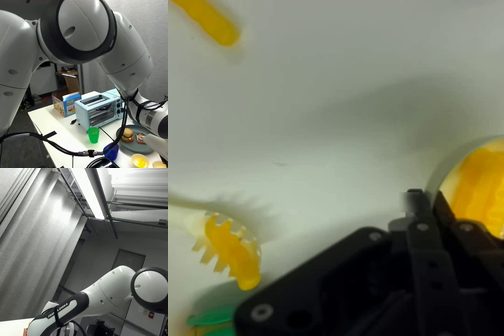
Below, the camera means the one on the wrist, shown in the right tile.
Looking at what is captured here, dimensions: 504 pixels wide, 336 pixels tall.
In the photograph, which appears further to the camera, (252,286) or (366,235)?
(252,286)

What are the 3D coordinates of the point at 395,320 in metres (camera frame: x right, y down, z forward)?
(0.015, 0.038, 0.086)

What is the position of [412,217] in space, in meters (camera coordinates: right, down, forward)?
(0.032, 0.021, 0.143)

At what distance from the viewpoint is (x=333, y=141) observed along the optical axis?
0.220m

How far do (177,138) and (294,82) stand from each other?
0.278ft

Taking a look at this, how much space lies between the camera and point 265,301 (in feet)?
0.299

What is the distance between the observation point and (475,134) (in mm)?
211

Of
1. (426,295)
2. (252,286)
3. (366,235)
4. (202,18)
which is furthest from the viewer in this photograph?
(252,286)

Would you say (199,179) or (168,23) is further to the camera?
(199,179)

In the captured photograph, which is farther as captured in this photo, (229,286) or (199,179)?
(229,286)

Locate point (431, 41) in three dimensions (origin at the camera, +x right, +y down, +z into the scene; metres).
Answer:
(0.056, -0.074, 0.195)

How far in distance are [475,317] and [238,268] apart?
17.4cm

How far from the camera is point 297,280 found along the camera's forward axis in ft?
0.325

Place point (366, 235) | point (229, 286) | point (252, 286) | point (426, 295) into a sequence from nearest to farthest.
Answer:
1. point (426, 295)
2. point (366, 235)
3. point (252, 286)
4. point (229, 286)

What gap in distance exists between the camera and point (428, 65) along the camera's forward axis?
7.87 inches

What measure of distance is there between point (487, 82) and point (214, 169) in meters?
0.182

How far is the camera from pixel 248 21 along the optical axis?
7.93 inches

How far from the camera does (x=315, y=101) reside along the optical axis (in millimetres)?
213

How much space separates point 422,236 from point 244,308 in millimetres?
63

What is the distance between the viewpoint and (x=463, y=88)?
0.202 meters

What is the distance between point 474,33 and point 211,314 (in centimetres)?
25.2

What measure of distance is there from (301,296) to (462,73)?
0.537ft

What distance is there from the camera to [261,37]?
20.3 cm
